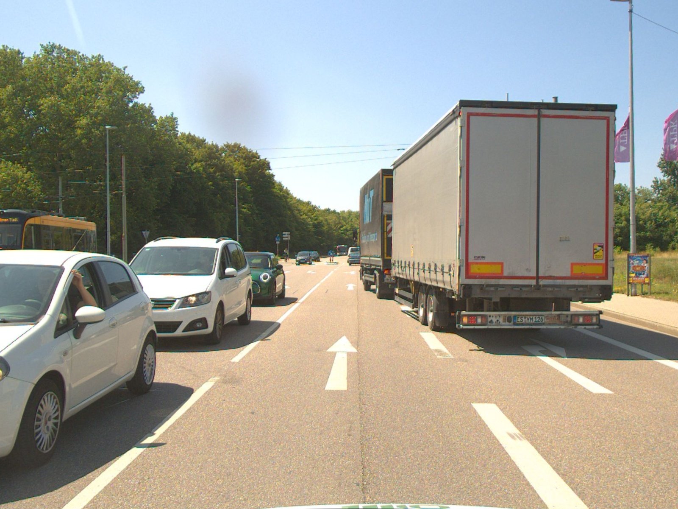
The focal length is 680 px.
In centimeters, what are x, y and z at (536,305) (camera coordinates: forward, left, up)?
(1185, -345, -85)

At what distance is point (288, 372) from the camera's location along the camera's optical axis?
875cm

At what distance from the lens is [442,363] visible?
9.52 meters

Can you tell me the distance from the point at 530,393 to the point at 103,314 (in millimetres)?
4587

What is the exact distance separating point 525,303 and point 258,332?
16.2 ft

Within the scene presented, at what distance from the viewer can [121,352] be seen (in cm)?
644

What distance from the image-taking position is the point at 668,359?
389 inches

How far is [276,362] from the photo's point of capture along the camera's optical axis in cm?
954

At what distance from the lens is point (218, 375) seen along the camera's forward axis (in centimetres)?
857

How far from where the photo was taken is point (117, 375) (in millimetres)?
6478

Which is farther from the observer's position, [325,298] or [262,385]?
[325,298]

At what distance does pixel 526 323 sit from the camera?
10.7 m

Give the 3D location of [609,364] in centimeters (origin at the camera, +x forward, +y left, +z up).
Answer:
(946, -378, -147)

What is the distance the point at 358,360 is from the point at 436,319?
156 inches

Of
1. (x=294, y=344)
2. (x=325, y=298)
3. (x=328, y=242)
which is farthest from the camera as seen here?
(x=328, y=242)

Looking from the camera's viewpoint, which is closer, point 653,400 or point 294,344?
point 653,400

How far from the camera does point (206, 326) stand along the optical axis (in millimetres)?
10687

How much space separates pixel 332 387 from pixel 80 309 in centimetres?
291

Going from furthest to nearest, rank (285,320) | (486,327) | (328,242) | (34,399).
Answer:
(328,242) > (285,320) > (486,327) > (34,399)

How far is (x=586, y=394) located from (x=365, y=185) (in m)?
12.8

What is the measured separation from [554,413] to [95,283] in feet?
15.0

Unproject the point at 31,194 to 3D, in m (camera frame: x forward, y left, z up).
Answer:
(68.84, 30.54, 5.72)

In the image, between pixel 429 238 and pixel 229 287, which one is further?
pixel 429 238
